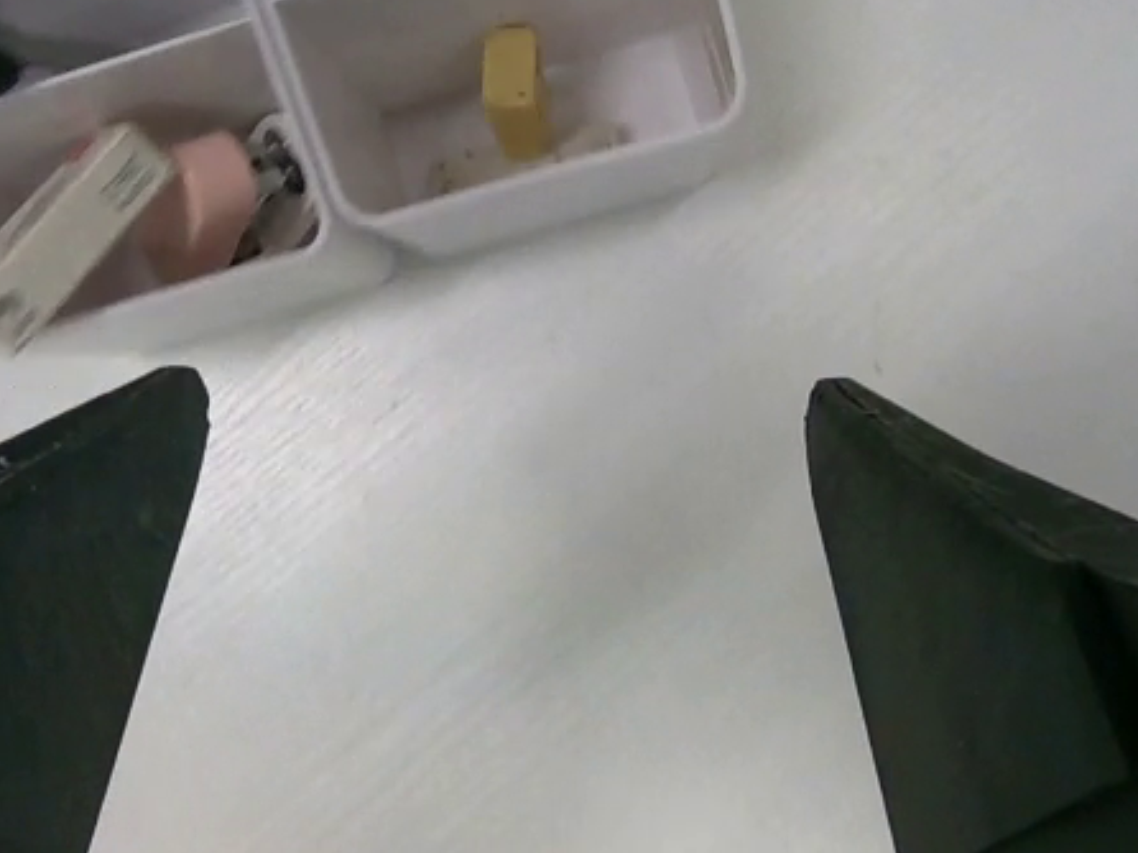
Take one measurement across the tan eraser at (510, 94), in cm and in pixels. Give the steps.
True size ≈ 1.5 cm
Edge pixels: (484, 99), (545, 89)
Apparent size = √((545 − 484)² + (99 − 89)²) = 62 px
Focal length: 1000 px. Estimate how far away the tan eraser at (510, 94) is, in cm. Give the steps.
Distance from the camera = focal length × true size / apparent size = 1000 × 1.5 / 62 = 24.2 cm
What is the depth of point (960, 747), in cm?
9.6
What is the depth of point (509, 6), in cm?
23.9
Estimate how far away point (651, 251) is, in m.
0.283
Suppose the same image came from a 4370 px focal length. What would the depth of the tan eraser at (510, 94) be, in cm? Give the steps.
Distance from the camera = focal length × true size / apparent size = 4370 × 1.5 / 62 = 105.7 cm
